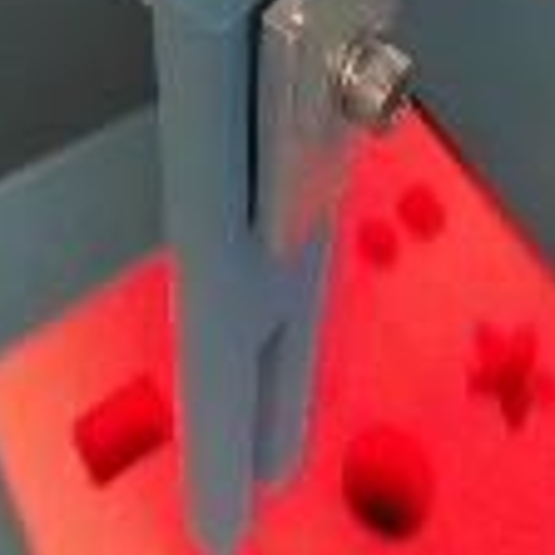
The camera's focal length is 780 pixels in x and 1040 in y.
1. How far from the camera would you say the spot at column 384, row 71 is, in inches? Answer in a sentence.
The depth at the spot at column 384, row 71 is 4 in.
2. Give me the direct distance from the spot at column 473, row 225 to the spot at column 384, row 71. (in inches) Answer in a sentence.
distance from the spot at column 473, row 225 to the spot at column 384, row 71 is roughly 10 in
3. Give the depth of the spot at column 121, row 166 relative to the camera. (in inches) Answer in a sentence.
Measured from the camera, the spot at column 121, row 166 is 17 in away.
